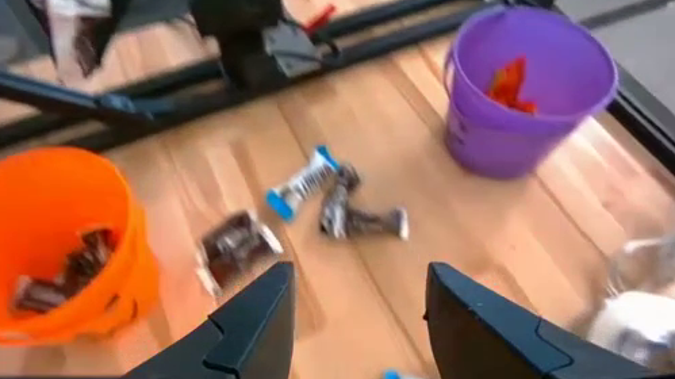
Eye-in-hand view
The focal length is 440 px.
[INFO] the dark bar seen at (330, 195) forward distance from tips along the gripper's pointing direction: 32.2 cm
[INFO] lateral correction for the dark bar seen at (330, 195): 1.0 cm left
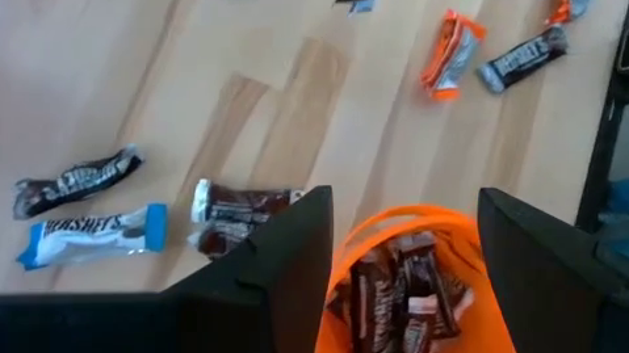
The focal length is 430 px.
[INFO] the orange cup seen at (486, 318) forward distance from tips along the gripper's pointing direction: 14.0 cm
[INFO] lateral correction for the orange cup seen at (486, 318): 7.3 cm right
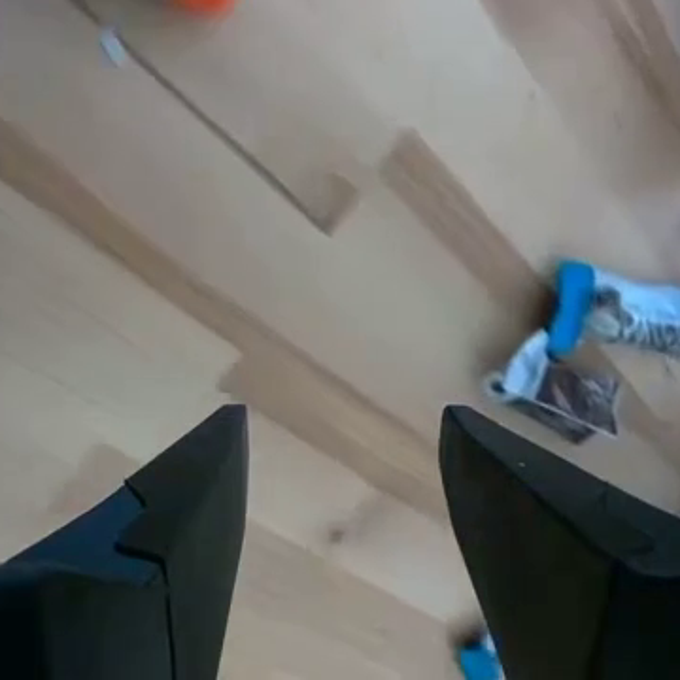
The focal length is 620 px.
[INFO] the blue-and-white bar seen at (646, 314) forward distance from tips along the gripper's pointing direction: 13.0 cm
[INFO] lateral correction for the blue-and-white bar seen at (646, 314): 12.3 cm right
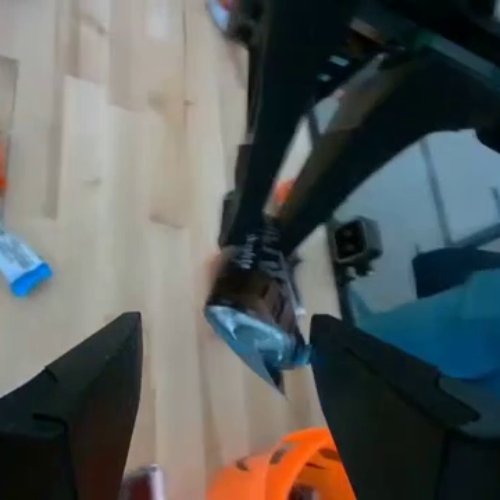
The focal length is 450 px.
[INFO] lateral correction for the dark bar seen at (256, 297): 0.6 cm right
